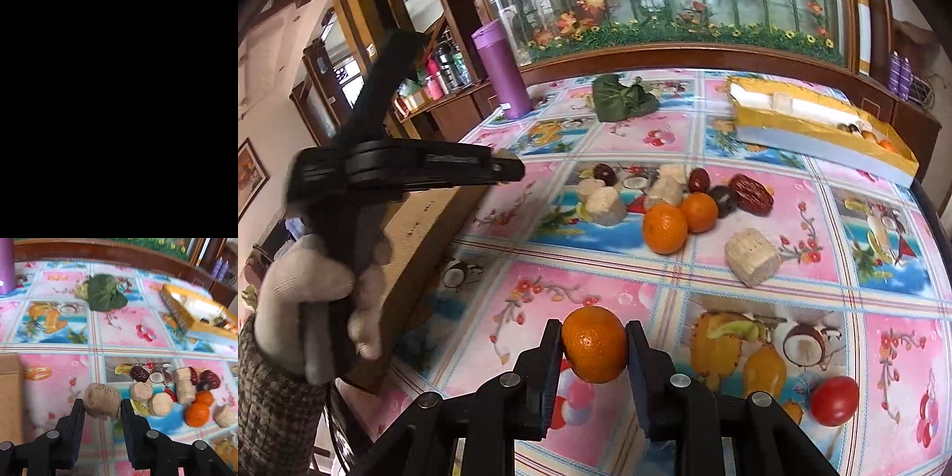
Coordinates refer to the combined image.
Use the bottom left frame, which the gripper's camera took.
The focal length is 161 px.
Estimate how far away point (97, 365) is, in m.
0.233
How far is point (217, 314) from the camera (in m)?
0.448
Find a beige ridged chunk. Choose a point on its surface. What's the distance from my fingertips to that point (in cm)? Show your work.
Where the fingertips would meet: pixel (102, 403), depth ≈ 13.1 cm
Beige ridged chunk: pixel (102, 403), depth ≈ 11.3 cm
Ahead = object depth − fingertip depth = 11.3 − 13.1 = -1.8 cm
Right of the fingertips ≈ 0.0 cm
Down from the fingertips ≈ -0.4 cm
Straight-line distance = √(ahead² + right² + down²) = √((-1.8)² + 0.0² + (-0.4)²) = 1.8 cm
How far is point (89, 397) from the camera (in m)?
0.118
